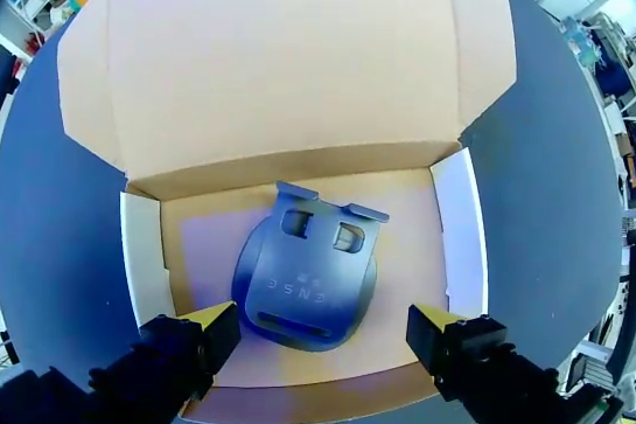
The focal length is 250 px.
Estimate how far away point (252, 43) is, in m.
0.081
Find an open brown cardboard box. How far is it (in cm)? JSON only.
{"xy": [456, 219], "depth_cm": 13.1}
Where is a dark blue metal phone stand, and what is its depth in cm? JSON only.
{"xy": [303, 283], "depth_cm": 12.2}
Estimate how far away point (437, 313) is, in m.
0.087
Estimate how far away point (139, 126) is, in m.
0.088
